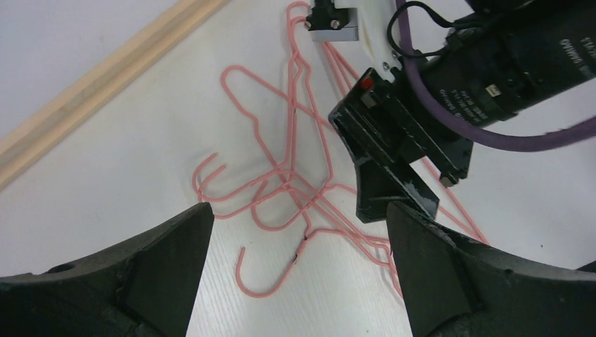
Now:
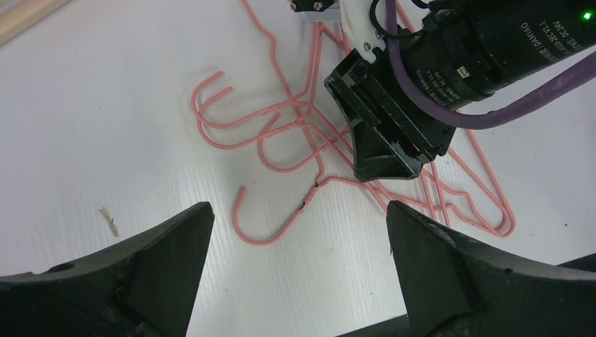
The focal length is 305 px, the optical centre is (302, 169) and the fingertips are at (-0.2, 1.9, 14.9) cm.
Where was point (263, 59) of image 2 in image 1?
[249, 137]
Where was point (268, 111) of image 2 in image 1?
[257, 182]
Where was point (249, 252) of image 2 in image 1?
[254, 304]
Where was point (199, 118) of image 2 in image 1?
[200, 195]
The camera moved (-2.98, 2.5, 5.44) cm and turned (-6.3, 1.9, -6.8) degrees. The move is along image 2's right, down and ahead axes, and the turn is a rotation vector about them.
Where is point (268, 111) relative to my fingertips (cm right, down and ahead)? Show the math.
Same point in image 1: (257, 182)
Lens distortion: small
Without the rotation = (257, 182) rotated by (6.3, -1.9, 6.8) degrees = (247, 142)
Disparity in y = 142 - 111 = 31 px
Pixels from centre = 142 - 169 = -27 px
Depth = (focal length × move down - pixels from centre × move ahead) / disparity = (305 × 2.5 - (-27) × 5.44) / 31 = (762.5 - (-146.88)) / 31 = 909.38 / 31 = 29.3 cm
Right of the camera = (x - centre x) × depth / focal length = (268 - 302) × 29.3 / 305 = -3.3 cm
Down from the camera = (y - centre y) × depth / focal length = (111 - 169) × 29.3 / 305 = -5.6 cm
Offset = (right, down, depth) - fingertips = (-3.3, -5.6, 29.3) - (-0.2, 1.9, 14.9) = (-3.1, -7.5, 14.4) cm
If I closed now, would that point be between the fingertips? no
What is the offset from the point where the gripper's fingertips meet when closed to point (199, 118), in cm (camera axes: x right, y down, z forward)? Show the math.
Same point in image 1: (200, 195)
Lens distortion: small
Without the rotation = (200, 195) rotated by (6.3, -1.9, 6.8) degrees = (188, 149)
Disparity in y = 149 - 118 = 31 px
Pixels from centre = 149 - 169 = -20 px
Depth = (focal length × move down - pixels from centre × move ahead) / disparity = (305 × 2.5 - (-20) × 5.44) / 31 = (762.5 - (-108.8)) / 31 = 871.3 / 31 = 28.1 cm
Right of the camera = (x - centre x) × depth / focal length = (199 - 302) × 28.1 / 305 = -9.5 cm
Down from the camera = (y - centre y) × depth / focal length = (118 - 169) × 28.1 / 305 = -4.7 cm
Offset = (right, down, depth) - fingertips = (-9.5, -4.7, 28.1) - (-0.2, 1.9, 14.9) = (-9.3, -6.6, 13.2) cm
If I closed now, would that point be between the fingertips? no
